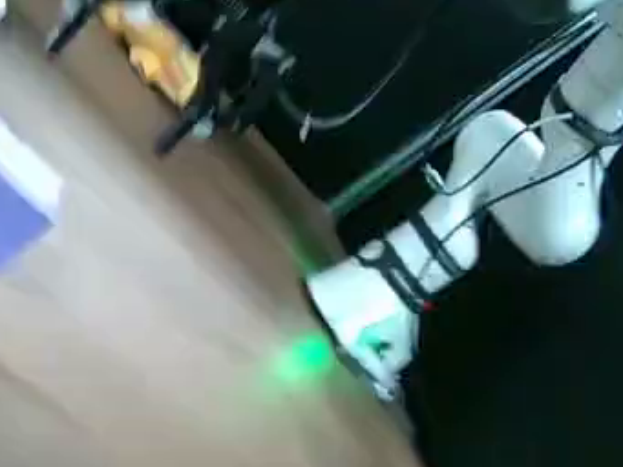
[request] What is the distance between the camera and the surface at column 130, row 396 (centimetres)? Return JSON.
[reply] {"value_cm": 48.9}
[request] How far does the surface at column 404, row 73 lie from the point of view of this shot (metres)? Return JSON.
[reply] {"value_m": 1.647}
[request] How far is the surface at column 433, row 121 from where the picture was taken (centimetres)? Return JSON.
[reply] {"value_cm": 170.9}
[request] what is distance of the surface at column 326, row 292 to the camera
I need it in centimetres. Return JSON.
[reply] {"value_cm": 106.8}
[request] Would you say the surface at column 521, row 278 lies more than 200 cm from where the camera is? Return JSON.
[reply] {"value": false}
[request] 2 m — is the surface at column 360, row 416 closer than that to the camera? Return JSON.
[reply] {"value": true}
